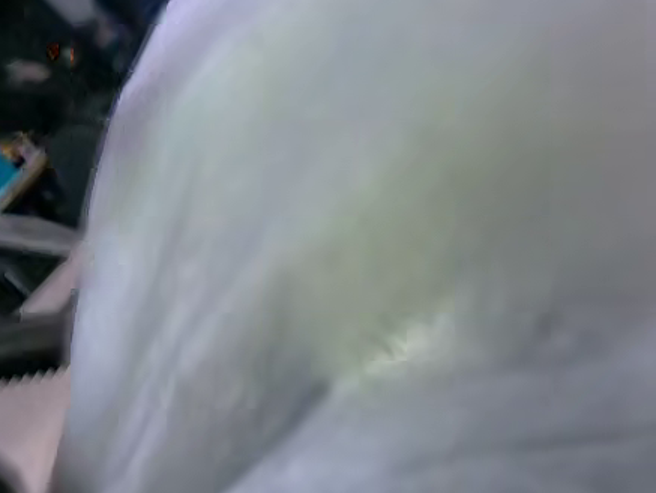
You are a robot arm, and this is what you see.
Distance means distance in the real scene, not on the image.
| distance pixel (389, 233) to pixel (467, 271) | 1.9 cm |
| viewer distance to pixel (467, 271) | 11.5 cm |
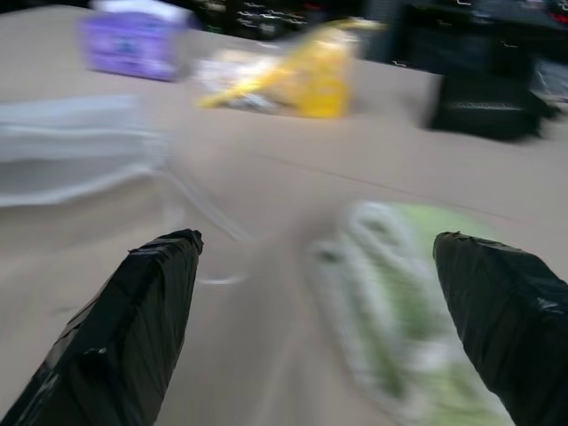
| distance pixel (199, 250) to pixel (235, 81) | 33.1 cm |
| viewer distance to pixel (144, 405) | 6.5 cm |
